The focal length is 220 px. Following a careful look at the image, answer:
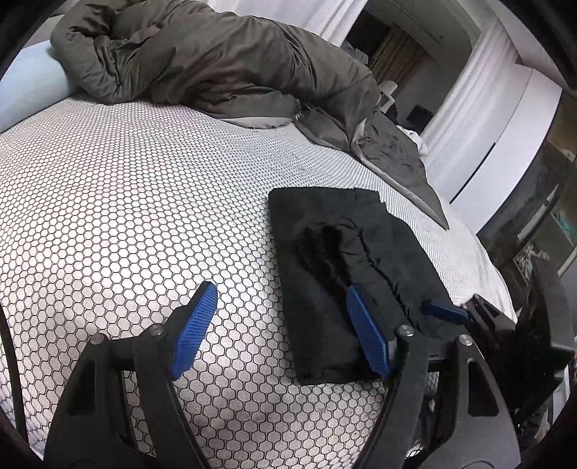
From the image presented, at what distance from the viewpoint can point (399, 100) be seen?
9.538 feet

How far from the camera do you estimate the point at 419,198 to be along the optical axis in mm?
664

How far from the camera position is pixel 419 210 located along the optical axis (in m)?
0.649

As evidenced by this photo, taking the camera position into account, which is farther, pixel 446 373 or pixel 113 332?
pixel 113 332

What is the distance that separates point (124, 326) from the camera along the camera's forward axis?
0.109 meters

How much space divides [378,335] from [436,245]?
1.877 feet

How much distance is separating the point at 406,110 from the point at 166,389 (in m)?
4.125

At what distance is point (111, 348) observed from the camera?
0.058 metres

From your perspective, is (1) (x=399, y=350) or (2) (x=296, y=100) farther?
(2) (x=296, y=100)

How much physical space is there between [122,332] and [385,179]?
0.745 m

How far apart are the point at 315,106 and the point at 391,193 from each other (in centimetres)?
35.7

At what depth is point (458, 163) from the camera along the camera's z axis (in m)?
1.752

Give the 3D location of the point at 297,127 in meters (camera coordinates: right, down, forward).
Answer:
(0.048, -0.307, 0.606)

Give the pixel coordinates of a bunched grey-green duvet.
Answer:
[216,61]

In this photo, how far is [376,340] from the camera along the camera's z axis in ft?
0.239

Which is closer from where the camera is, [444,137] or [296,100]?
[296,100]

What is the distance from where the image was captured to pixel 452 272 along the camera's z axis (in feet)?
1.427

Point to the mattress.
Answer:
(126, 217)

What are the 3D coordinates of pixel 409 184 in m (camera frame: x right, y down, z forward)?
(0.450, -0.164, 0.681)
